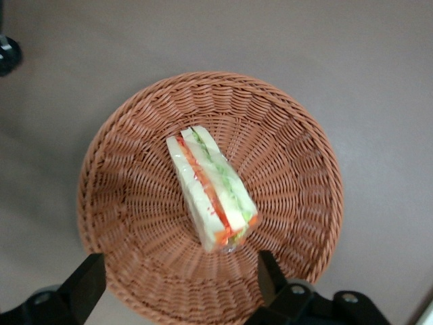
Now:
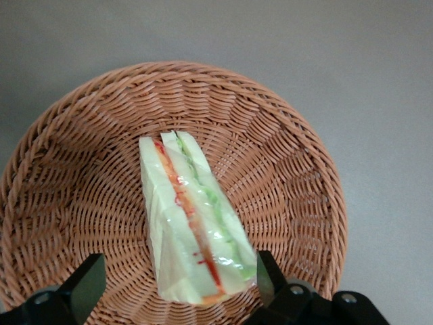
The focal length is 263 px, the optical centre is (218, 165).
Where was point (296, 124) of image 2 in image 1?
[282, 100]
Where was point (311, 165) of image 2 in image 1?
[301, 129]
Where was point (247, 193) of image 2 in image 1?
[258, 162]
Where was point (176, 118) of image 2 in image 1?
[190, 116]
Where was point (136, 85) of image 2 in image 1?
[157, 98]
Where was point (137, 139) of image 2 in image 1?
[164, 139]
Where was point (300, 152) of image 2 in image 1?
[290, 120]
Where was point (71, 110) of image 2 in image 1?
[116, 127]
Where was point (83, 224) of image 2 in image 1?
[138, 213]
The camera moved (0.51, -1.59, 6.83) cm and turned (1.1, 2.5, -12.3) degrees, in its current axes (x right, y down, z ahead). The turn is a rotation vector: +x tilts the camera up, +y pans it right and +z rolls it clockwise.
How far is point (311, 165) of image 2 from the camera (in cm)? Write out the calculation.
In image 1: (301, 129)
Lens distortion: small
Corrected for the turn = (301, 129) rotated by (-1.1, -2.5, 12.3) degrees = (294, 152)
Disparity in x = 294 - 311 = -17 px
Pixels from centre = 294 - 218 = 76 px
Depth = (focal length × move right - pixels from centre × move ahead) / disparity = (263 × 0.51 - 76 × 6.83) / (-17) = (134.13 - 519.08) / (-17) = -384.95 / (-17) = 22.6 cm
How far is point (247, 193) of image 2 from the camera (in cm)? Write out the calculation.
In image 1: (258, 162)
Lens distortion: small
Corrected for the turn = (258, 162) rotated by (-1.1, -2.5, 12.3) degrees = (246, 174)
Disparity in y = 174 - 193 = -19 px
Pixels from centre = 174 - 165 = 9 px
Depth = (focal length × move down - pixels from centre × move ahead) / disparity = (263 × (-1.59) - 9 × 6.83) / (-19) = (-418.17 - 61.47) / (-19) = -479.64 / (-19) = 25.2 cm
